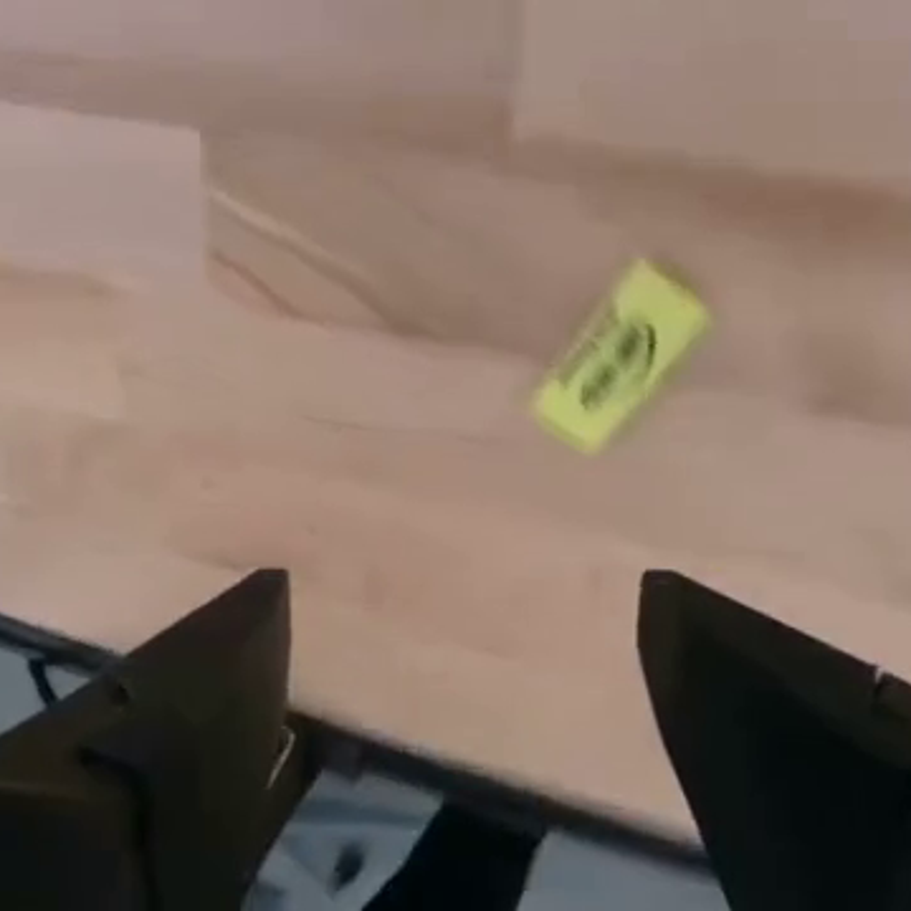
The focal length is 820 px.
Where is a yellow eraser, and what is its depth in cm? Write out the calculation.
Position in the image: (621, 355)
Edge pixels: (560, 439), (678, 281)
Size in the image = √((678 − 560)² + (439 − 281)²) = 197 px
True size ≈ 4.8 cm
Distance from the camera = focal length × true size / size in the image = 820 × 4.8 / 197 = 20.0 cm
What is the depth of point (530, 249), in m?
0.19
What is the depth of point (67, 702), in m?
0.07
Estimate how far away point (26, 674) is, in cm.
34.1
